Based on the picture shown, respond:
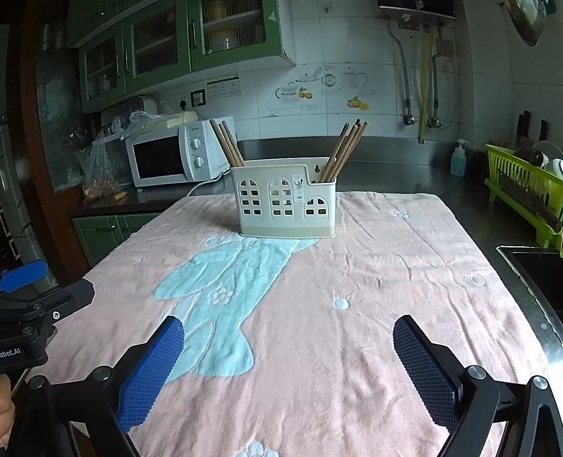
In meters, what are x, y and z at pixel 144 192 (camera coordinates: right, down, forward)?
(-0.616, -0.170, 1.073)

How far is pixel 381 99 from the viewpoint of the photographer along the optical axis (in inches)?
42.15

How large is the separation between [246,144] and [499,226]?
1.147m

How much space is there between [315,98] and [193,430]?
126.9cm

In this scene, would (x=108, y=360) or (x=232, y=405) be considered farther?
(x=108, y=360)

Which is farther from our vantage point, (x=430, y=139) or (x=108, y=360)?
(x=430, y=139)

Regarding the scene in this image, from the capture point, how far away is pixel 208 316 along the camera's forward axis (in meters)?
0.339

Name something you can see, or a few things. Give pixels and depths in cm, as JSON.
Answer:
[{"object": "chopsticks", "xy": [343, 151], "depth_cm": 40.6}]

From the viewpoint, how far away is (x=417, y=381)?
7.8 centimetres

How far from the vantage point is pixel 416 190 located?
77.4 cm

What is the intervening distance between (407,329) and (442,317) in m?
0.259

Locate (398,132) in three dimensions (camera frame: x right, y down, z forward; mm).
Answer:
(553, -464, 1119)

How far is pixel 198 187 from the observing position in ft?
3.166

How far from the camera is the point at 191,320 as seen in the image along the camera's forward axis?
1.090ft

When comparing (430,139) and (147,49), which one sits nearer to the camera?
(147,49)

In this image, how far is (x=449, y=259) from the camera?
38.9cm

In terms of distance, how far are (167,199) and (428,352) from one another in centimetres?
98.5

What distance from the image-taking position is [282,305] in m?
0.346
